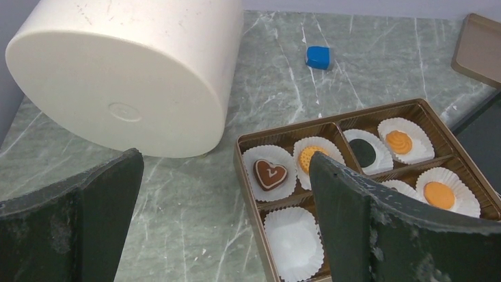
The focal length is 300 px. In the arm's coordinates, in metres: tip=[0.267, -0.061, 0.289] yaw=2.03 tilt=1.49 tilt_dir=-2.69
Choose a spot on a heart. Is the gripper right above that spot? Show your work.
Heart: pixel (271, 172)
Where the gripper would land: (213, 256)
Offset right in the picture ≈ 0.077 m
Offset up in the picture ≈ 0.111 m
Picture right, in the arm's axes = (cos(yaw), sin(yaw)) = (cos(2.03), sin(2.03)) = (-0.443, 0.896)
Picture up, in the arm's axes = (-sin(yaw), cos(yaw)) = (-0.896, -0.443)
Move = offset right × picture right + offset up × picture up = 0.077 × (-0.443, 0.896) + 0.111 × (-0.896, -0.443) = (-0.134, 0.020) m
Goal = tip + move = (0.267, -0.061) + (-0.134, 0.020) = (0.133, -0.041) m
Length of the move = √((-0.134)² + 0.020²) = 0.135 m
Lined up (within 0.02 m)? 0.135 ≥ 0.02, so no
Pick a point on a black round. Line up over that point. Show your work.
Black round: pixel (363, 150)
Where the gripper would land: (213, 256)
Offset right in the picture ≈ 0.226 m
Offset up in the picture ≈ 0.156 m
Picture right, in the arm's axes = (cos(yaw), sin(yaw)) = (cos(2.03), sin(2.03)) = (-0.443, 0.896)
Picture up, in the arm's axes = (-sin(yaw), cos(yaw)) = (-0.896, -0.443)
Move = offset right × picture right + offset up × picture up = 0.226 × (-0.443, 0.896) + 0.156 × (-0.896, -0.443) = (-0.240, 0.133) m
Goal = tip + move = (0.267, -0.061) + (-0.240, 0.133) = (0.027, 0.072) m
Length of the move = √((-0.240)² + 0.133²) = 0.274 m
Lined up already (within 0.02 m)? 0.274 ≥ 0.02, so no
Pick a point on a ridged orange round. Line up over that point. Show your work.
Ridged orange round: pixel (398, 138)
Where the gripper would land: (213, 256)
Offset right in the picture ≈ 0.288 m
Offset up in the picture ≈ 0.179 m
Picture right, in the arm's axes = (cos(yaw), sin(yaw)) = (cos(2.03), sin(2.03)) = (-0.443, 0.896)
Picture up, in the arm's axes = (-sin(yaw), cos(yaw)) = (-0.896, -0.443)
Move = offset right × picture right + offset up × picture up = 0.288 × (-0.443, 0.896) + 0.179 × (-0.896, -0.443) = (-0.288, 0.179) m
Goal = tip + move = (0.267, -0.061) + (-0.288, 0.179) = (-0.021, 0.118) m
Length of the move = √((-0.288)² + 0.179²) = 0.339 m
Lined up already (within 0.02 m)? 0.339 ≥ 0.02, so no
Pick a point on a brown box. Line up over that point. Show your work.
Brown box: pixel (327, 127)
Where the gripper would land: (213, 256)
Offset right in the picture ≈ 0.162 m
Offset up in the picture ≈ 0.177 m
Picture right, in the arm's axes = (cos(yaw), sin(yaw)) = (cos(2.03), sin(2.03)) = (-0.443, 0.896)
Picture up, in the arm's axes = (-sin(yaw), cos(yaw)) = (-0.896, -0.443)
Move = offset right × picture right + offset up × picture up = 0.162 × (-0.443, 0.896) + 0.177 × (-0.896, -0.443) = (-0.230, 0.067) m
Goal = tip + move = (0.267, -0.061) + (-0.230, 0.067) = (0.037, 0.006) m
Length of the move = √((-0.230)² + 0.067²) = 0.240 m
Lined up already (within 0.02 m)? 0.240 ≥ 0.02, so no
